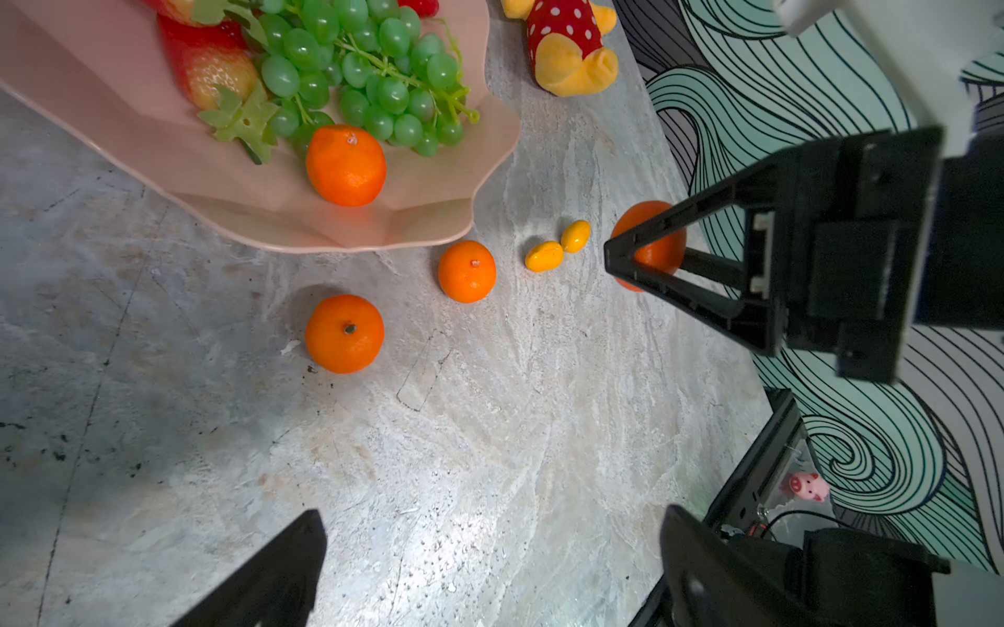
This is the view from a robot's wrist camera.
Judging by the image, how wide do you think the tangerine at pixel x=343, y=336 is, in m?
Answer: Looks like 0.040 m.
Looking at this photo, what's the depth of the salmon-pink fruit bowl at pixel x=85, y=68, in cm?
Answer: About 15.0 cm from the camera.
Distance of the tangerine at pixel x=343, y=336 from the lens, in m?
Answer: I'd estimate 0.190 m.
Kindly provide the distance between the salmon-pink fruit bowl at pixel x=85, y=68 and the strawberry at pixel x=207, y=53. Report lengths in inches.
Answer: Roughly 1.8 in.
